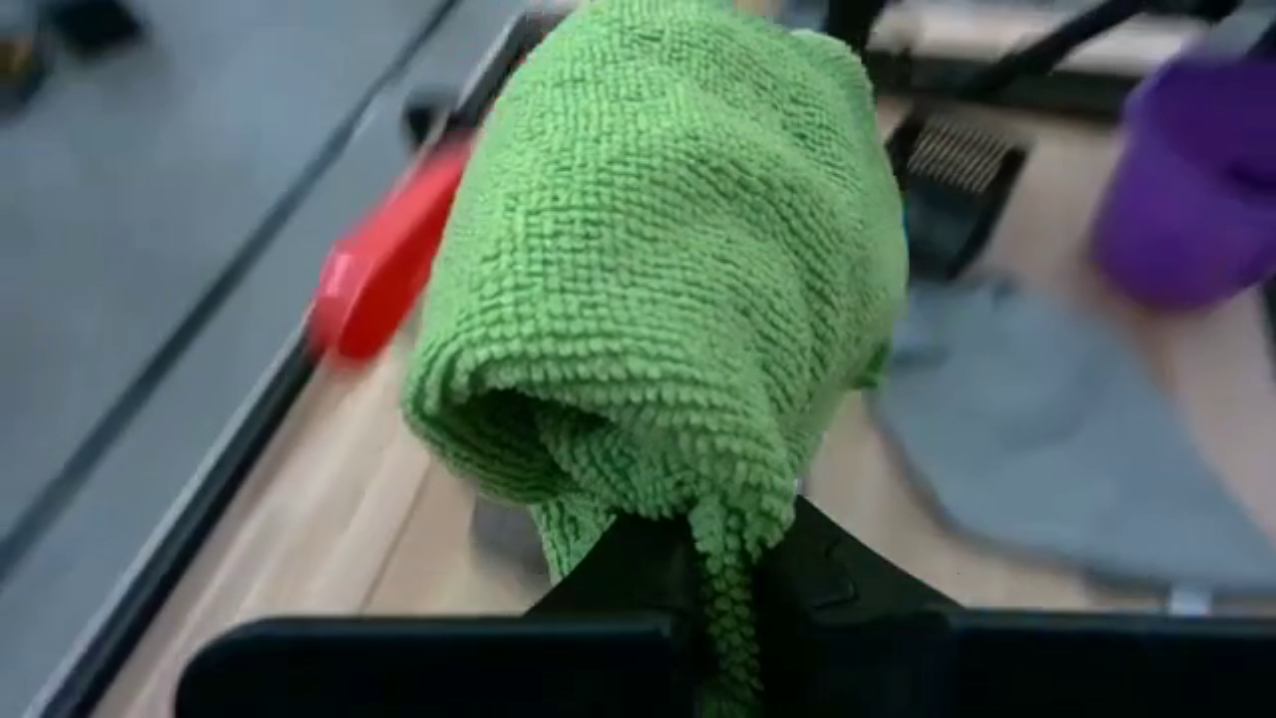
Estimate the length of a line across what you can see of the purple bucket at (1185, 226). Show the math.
Real span ≈ 17.5 cm
Edges: (1184, 60), (1184, 308)
Span in the image = 308 - 60 = 248 px
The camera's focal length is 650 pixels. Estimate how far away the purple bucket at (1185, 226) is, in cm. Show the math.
Depth = focal length * real span / span in the image = 650 * 17.5 / 248 = 45.9 cm
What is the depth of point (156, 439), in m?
1.534
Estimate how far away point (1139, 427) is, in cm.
44.1
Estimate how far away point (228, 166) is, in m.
2.076
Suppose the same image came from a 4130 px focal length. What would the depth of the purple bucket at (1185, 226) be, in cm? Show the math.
Depth = focal length * real span / span in the image = 4130 * 17.5 / 248 = 291.4 cm
